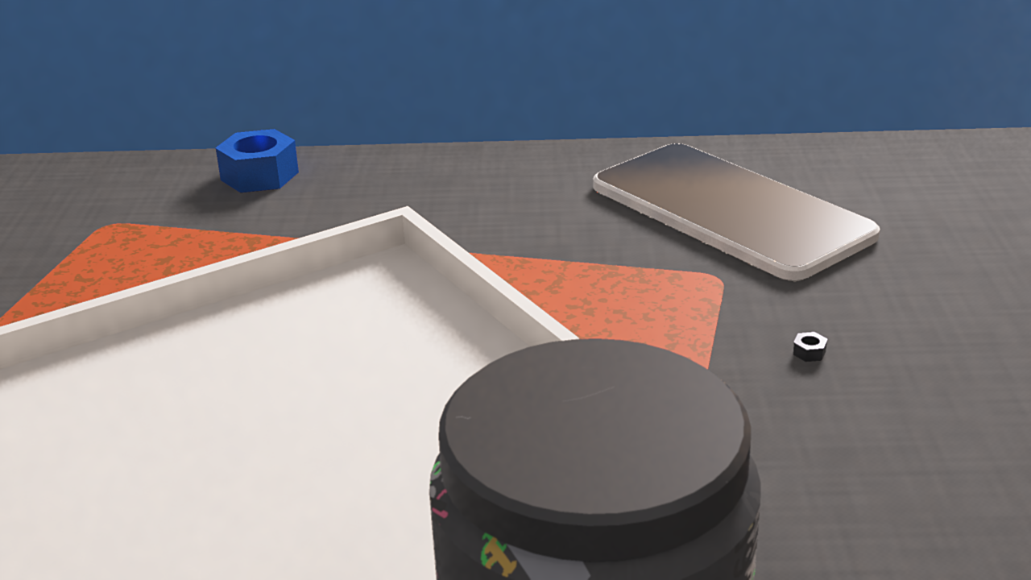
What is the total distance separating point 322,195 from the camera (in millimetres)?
734

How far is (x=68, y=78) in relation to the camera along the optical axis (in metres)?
1.07

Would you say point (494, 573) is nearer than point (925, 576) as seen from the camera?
Yes

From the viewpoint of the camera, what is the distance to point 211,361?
1.918 ft

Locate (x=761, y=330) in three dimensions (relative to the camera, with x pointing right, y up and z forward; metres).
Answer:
(0.111, -0.018, 0.598)

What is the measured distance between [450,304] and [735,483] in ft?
1.01

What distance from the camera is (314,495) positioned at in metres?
0.50

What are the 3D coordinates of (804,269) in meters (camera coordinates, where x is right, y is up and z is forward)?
(0.138, 0.010, 0.631)

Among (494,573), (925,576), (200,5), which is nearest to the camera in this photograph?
(494,573)

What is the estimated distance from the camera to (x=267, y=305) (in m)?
0.62

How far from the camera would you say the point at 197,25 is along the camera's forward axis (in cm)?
105.1

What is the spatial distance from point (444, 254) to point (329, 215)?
4.03 inches

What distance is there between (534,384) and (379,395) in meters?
0.21

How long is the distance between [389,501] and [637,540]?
19.8 cm

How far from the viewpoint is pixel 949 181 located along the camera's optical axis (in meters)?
0.72

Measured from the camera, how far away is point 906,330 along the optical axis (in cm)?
59.4
